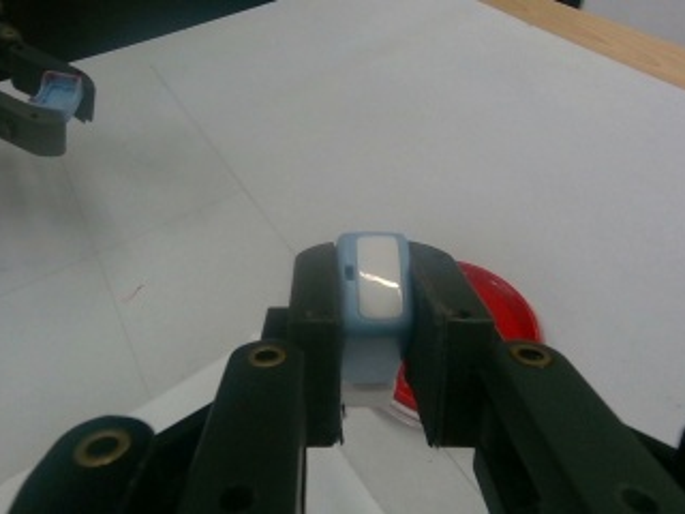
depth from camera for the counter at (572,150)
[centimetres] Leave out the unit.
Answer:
29.1
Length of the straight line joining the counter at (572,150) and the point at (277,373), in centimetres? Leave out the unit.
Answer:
28.6
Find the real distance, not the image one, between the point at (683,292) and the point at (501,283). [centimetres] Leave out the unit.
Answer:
8.8
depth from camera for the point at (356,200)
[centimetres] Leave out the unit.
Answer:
27.3
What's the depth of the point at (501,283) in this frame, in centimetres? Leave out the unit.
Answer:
21.0
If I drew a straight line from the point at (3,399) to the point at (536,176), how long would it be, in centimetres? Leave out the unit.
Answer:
29.7
